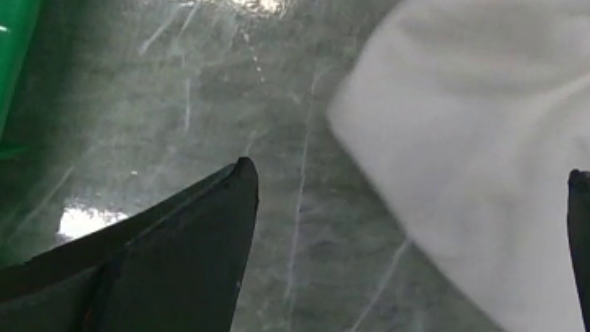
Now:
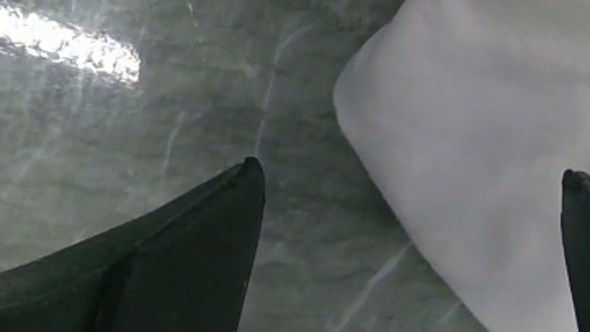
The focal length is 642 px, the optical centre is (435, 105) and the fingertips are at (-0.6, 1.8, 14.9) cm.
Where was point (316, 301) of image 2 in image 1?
[357, 273]
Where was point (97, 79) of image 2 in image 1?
[198, 112]
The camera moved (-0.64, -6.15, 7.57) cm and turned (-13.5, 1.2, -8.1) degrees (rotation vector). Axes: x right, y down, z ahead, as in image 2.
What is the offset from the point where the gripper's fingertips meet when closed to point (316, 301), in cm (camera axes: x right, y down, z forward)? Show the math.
Same point in image 1: (357, 273)
Lens distortion: small
Without the rotation = (357, 273) rotated by (13.5, -1.2, 8.1) degrees = (334, 106)
Disparity in y = 106 - 301 = -195 px
Pixels from centre = 106 - 105 = 1 px
Depth = (focal length × move down - pixels from centre × move ahead) / disparity = (642 × (-6.15) - 1 × 7.57) / (-195) = (-3948.3 - 7.57) / (-195) = -3955.87 / (-195) = 20.3 cm
Right of the camera = (x - centre x) × depth / focal length = (316 - 435) × 20.3 / 642 = -3.8 cm
Down from the camera = (y - centre y) × depth / focal length = (301 - 105) × 20.3 / 642 = 6.2 cm
Offset = (right, down, depth) - fingertips = (-3.8, 6.2, 20.3) - (-0.6, 1.8, 14.9) = (-3.2, 4.4, 5.4) cm
Between the fingers? no
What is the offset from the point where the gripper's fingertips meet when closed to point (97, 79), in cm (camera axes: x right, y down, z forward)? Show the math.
Same point in image 1: (198, 112)
Lens distortion: small
Without the rotation = (198, 112) rotated by (13.5, -1.2, 8.1) degrees = (187, -78)
Disparity in y = -78 - 79 = -157 px
Pixels from centre = -78 - 105 = -183 px
Depth = (focal length × move down - pixels from centre × move ahead) / disparity = (642 × (-6.15) - (-183) × 7.57) / (-157) = (-3948.3 - (-1385.31)) / (-157) = -2562.99 / (-157) = 16.3 cm
Right of the camera = (x - centre x) × depth / focal length = (97 - 435) × 16.3 / 642 = -8.6 cm
Down from the camera = (y - centre y) × depth / focal length = (79 - 105) × 16.3 / 642 = -0.7 cm
Offset = (right, down, depth) - fingertips = (-8.6, -0.7, 16.3) - (-0.6, 1.8, 14.9) = (-8.0, -2.5, 1.4) cm
Between the fingers? no
